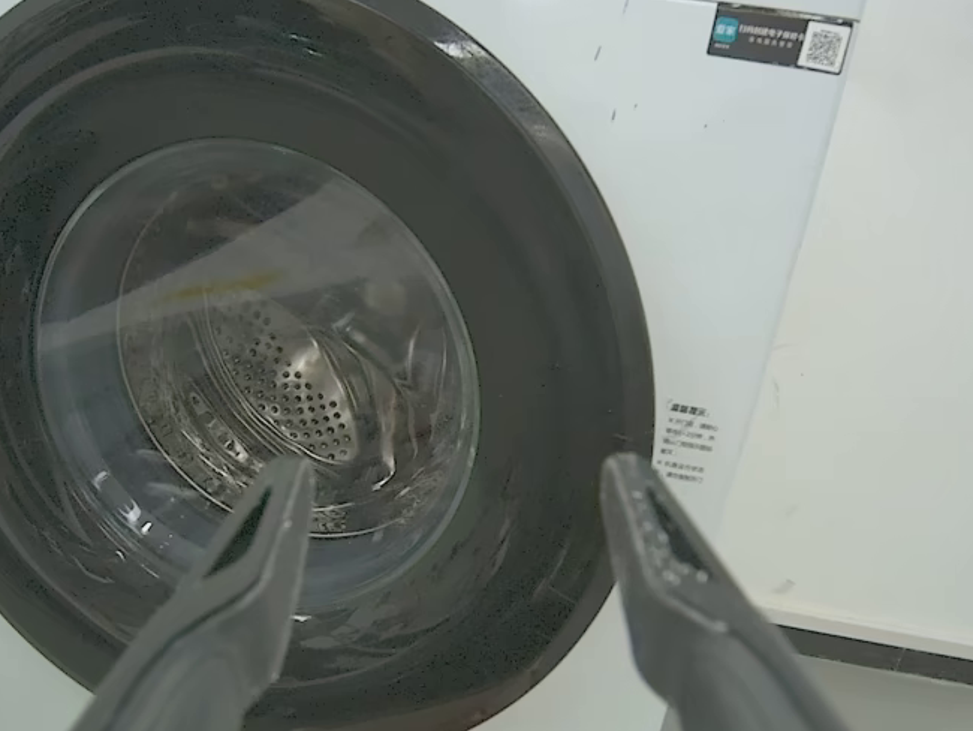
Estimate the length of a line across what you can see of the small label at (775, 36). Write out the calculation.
Actual size ~ 6.7 cm
Endpoints: (713, 26), (846, 48)
Size in pixels = sqrt((846 - 713)**2 + (48 - 26)**2) = 135 px
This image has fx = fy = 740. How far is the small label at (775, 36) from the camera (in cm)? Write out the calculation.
Distance from the camera = focal length * actual size / size in pixels = 740 * 6.7 / 135 = 36.7 cm
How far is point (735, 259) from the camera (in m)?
0.40
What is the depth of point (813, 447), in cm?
99.7
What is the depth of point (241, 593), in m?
0.09
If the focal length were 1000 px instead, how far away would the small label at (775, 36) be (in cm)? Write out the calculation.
Distance from the camera = focal length * actual size / size in pixels = 1000 * 6.7 / 135 = 49.6 cm
